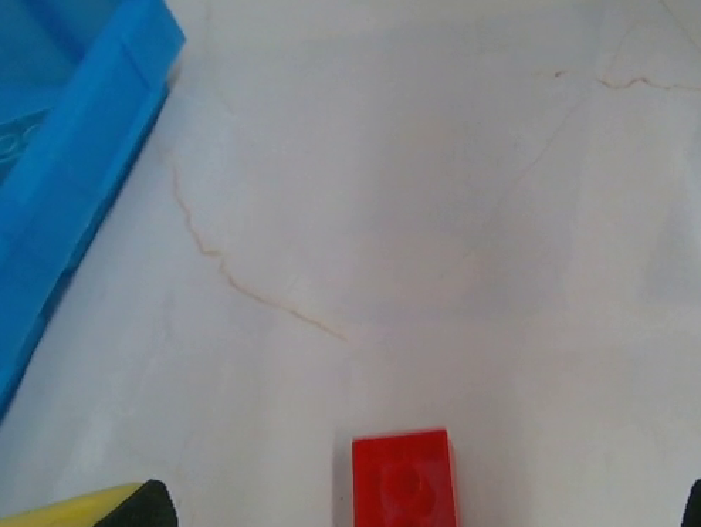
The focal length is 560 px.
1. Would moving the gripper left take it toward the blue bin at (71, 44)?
Yes
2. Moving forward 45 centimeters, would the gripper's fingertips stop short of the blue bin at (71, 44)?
No
